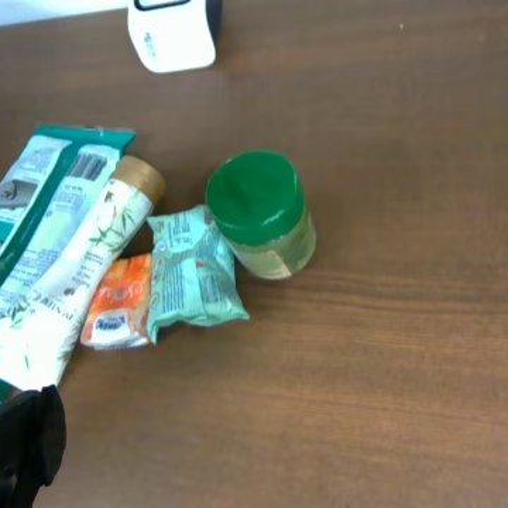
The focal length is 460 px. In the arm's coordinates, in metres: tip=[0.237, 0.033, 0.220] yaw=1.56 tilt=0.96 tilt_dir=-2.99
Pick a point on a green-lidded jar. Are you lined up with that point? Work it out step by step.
Green-lidded jar: pixel (256, 192)
Going straight down, the gripper lands at: (357, 481)
Gap right in the image ~ -0.050 m
Gap up in the image ~ 0.174 m
Image right, in the arm's axes = (cos(yaw), sin(yaw)) = (cos(1.56), sin(1.56)) = (0.011, 1.000)
Image up, in the arm's axes = (-sin(yaw), cos(yaw)) = (-1.000, 0.011)
Move = gap right * image right + gap up * image up = -0.050 * (0.011, 1.000) + 0.174 * (-1.000, 0.011) = (-0.175, -0.048) m
Goal = tip + move = (0.237, 0.033) + (-0.175, -0.048) = (0.062, -0.015) m
Length of the move = sqrt((-0.175)**2 + (-0.048)**2) = 0.181 m
Lined up (within 0.02 m)? 0.181 >= 0.02, so no
